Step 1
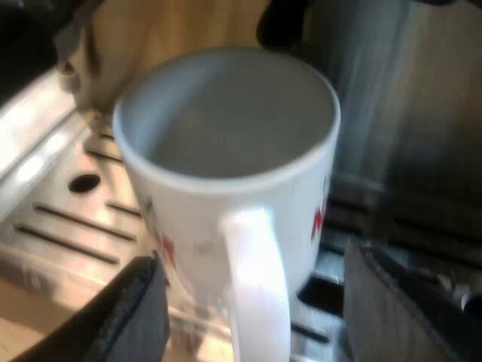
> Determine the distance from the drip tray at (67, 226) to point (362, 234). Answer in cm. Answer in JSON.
{"answer_cm": 16.0}
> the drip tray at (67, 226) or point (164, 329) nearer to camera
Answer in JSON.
{"answer": "point (164, 329)"}
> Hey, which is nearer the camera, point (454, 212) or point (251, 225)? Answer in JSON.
{"answer": "point (251, 225)"}
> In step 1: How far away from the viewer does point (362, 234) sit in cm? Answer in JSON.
{"answer_cm": 24.5}
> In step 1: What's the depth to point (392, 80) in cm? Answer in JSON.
{"answer_cm": 21.6}
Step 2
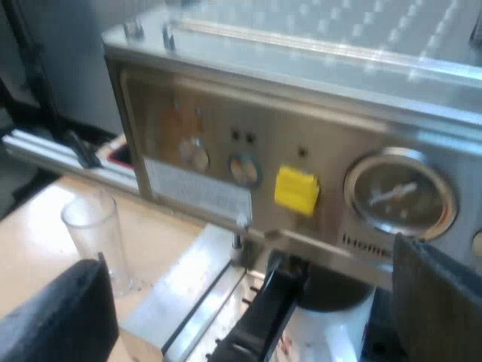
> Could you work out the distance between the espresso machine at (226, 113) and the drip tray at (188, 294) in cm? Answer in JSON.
{"answer_cm": 28.7}
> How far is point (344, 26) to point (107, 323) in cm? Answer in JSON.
{"answer_cm": 21.1}
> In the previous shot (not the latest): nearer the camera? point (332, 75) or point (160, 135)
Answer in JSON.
{"answer": "point (160, 135)"}
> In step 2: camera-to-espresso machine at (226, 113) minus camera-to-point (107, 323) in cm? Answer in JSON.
{"answer_cm": 10.1}
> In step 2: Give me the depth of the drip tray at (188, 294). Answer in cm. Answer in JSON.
{"answer_cm": 45.4}
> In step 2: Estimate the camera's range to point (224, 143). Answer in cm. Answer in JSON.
{"answer_cm": 21.6}
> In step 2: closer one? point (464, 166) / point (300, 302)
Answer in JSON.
{"answer": "point (464, 166)"}
